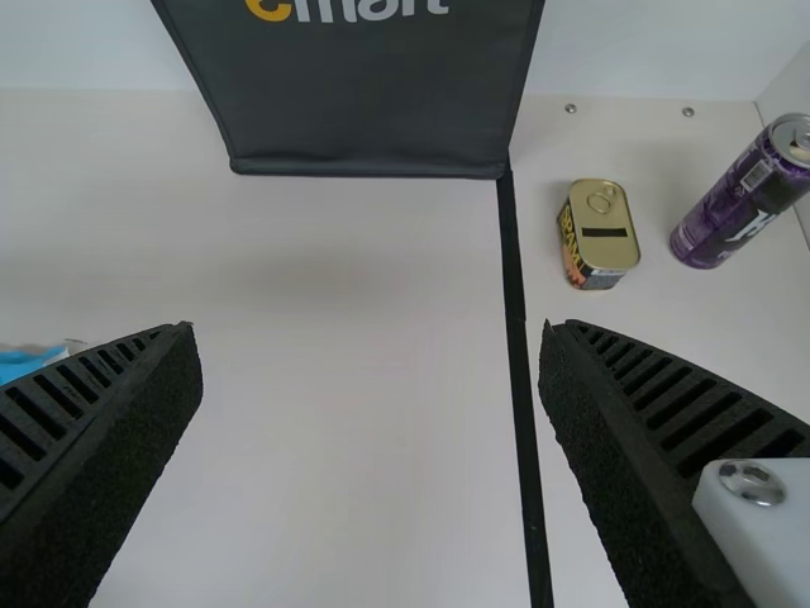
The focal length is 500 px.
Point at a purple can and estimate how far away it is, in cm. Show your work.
Location: (766, 180)
Edge pixels: (727, 171), (774, 218)
Apparent size = √((774 − 727)² + (218 − 171)²) = 66 px
Physical size ≈ 5.4 cm
Depth = focal length × physical size ÷ apparent size = 500 × 5.4 ÷ 66 = 40.9 cm
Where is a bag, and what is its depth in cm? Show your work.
Location: (319, 88)
Edge pixels: (200, 89), (522, 89)
Apparent size = 522 − 200 = 322 px
Physical size ≈ 29.3 cm
Depth = focal length × physical size ÷ apparent size = 500 × 29.3 ÷ 322 = 45.5 cm
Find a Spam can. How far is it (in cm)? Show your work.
Location: (598, 233)
Edge pixels: (591, 179), (605, 287)
Apparent size = √((605 − 591)² + (287 − 179)²) = 109 px
Physical size ≈ 10.9 cm
Depth = focal length × physical size ÷ apparent size = 500 × 10.9 ÷ 109 = 50.0 cm
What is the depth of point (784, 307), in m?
0.49
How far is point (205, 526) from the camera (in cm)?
39.6
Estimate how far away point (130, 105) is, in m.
0.59
